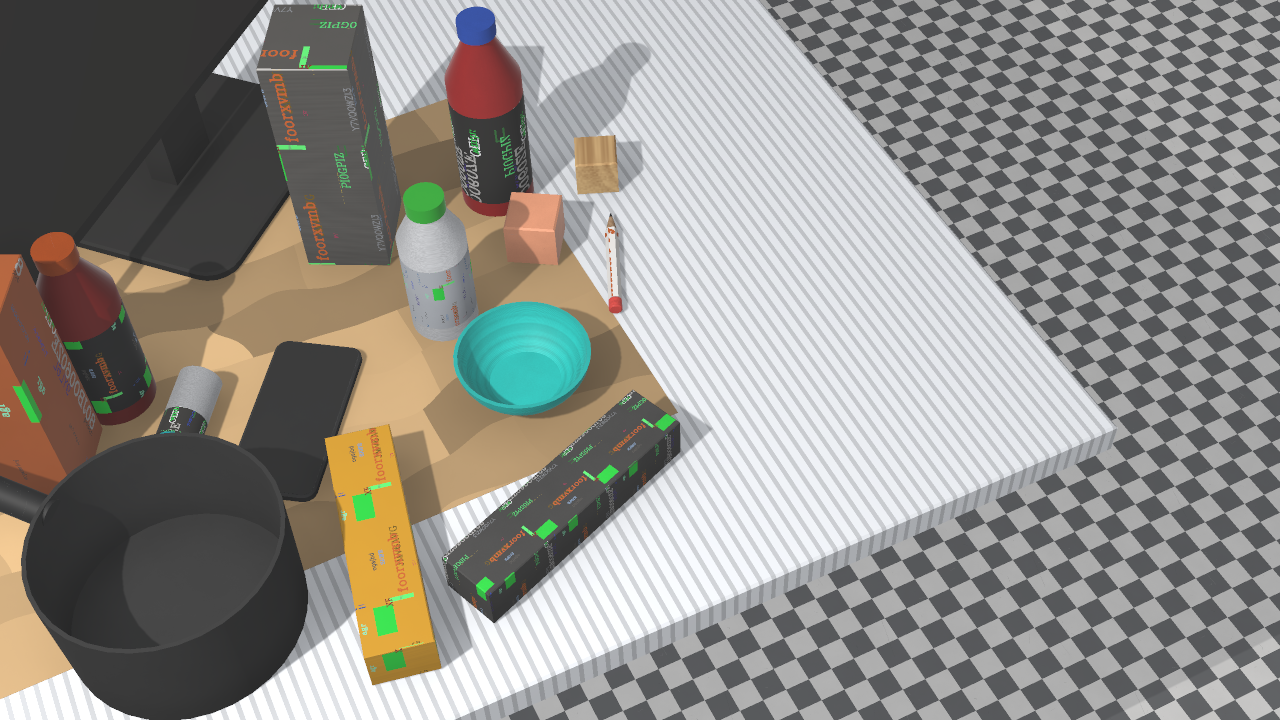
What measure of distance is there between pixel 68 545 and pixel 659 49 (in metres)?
0.69

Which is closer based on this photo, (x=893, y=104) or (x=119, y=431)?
(x=119, y=431)

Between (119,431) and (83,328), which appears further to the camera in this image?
(119,431)

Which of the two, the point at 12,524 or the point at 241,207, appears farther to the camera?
the point at 241,207

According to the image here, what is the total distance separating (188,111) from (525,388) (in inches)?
15.40

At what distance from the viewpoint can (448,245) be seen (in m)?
1.24

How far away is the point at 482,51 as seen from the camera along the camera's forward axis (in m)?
1.27

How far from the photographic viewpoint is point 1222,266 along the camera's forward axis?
2.53 m

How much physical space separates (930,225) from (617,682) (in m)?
0.95

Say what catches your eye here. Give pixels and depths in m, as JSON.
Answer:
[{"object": "phone", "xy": [300, 413], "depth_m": 1.256}, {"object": "pot", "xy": [164, 573], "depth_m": 1.175}]

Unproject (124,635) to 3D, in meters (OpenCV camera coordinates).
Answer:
(-0.353, 0.189, 1.145)

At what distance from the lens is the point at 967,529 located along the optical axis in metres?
2.25

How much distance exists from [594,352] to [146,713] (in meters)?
0.42

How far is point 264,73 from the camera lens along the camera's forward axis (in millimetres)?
1203

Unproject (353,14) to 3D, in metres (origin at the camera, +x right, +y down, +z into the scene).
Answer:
(-0.212, -0.255, 1.236)

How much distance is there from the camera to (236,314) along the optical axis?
1.33 meters

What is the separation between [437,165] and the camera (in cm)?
143.1

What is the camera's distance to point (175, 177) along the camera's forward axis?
1404 mm
